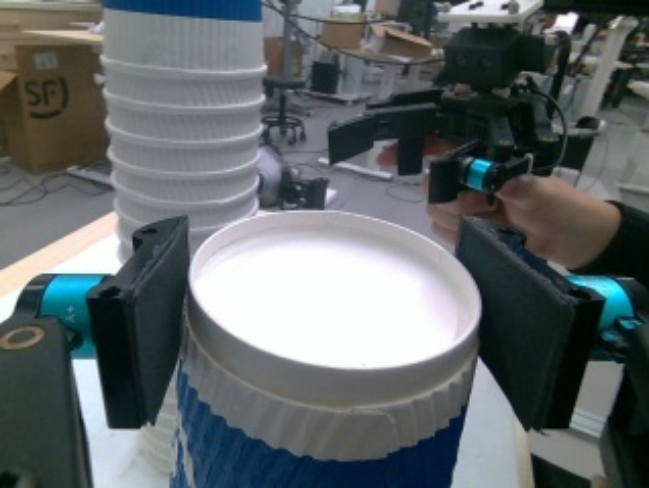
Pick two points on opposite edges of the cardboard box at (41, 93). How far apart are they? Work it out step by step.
Physical size: about 65.3 cm
Opposite edges: (34, 45), (52, 170)
Size in the image = sqrt((52 - 34)^2 + (170 - 45)^2) = 126 px
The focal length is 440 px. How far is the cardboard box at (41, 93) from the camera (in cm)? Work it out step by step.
Distance = focal length * physical size / size in the image = 440 * 65.3 / 126 = 228.0 cm
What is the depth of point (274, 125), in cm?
332.3
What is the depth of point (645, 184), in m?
2.82
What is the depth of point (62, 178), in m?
2.43
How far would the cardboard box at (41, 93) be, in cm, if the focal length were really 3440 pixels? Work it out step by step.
Distance = focal length * physical size / size in the image = 3440 * 65.3 / 126 = 1782.8 cm
